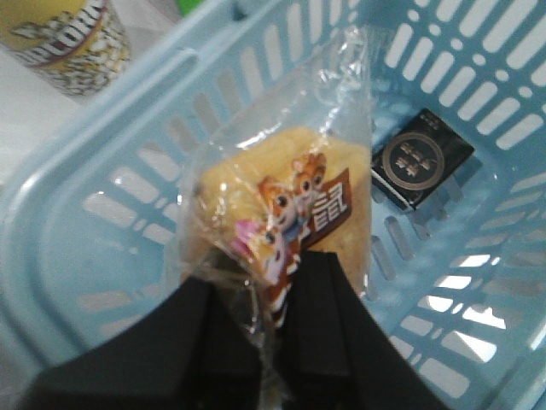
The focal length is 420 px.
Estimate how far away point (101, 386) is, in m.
0.062
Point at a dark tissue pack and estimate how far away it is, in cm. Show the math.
Pixel: (425, 153)
Edge pixels: (384, 192), (450, 127)
Size in pixels = √((450 - 384)² + (192 - 127)²) = 93 px
Physical size ≈ 7.7 cm
Distance from the camera = focal length · physical size / size in pixels = 420 · 7.7 / 93 = 34.8 cm
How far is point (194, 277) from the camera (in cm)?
9.7
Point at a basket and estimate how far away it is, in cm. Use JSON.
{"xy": [194, 84], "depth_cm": 22.9}
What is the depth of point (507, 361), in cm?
17.4
